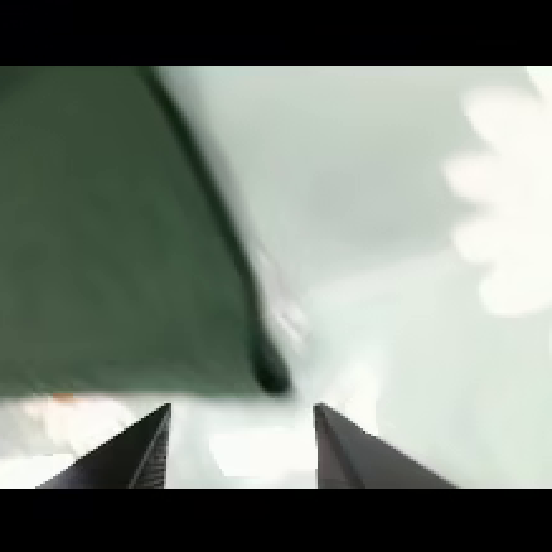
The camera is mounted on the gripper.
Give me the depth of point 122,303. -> 294 mm
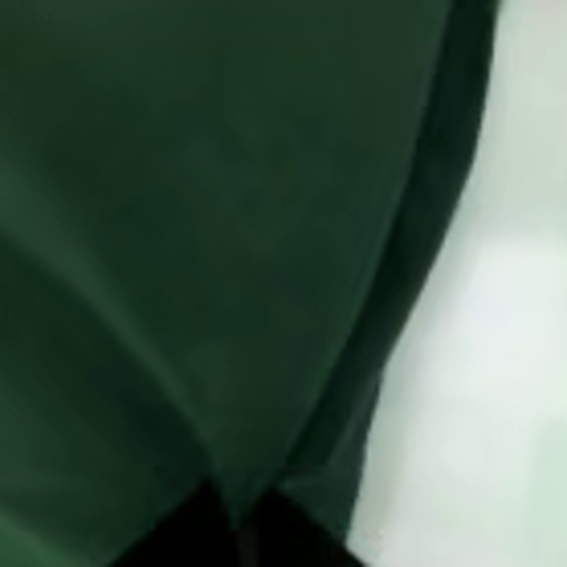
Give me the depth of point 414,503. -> 246 mm
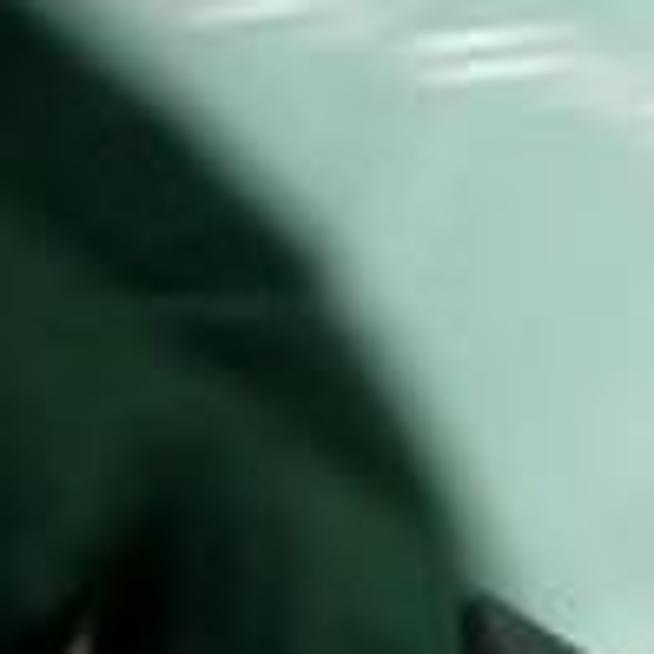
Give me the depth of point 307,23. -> 225 mm
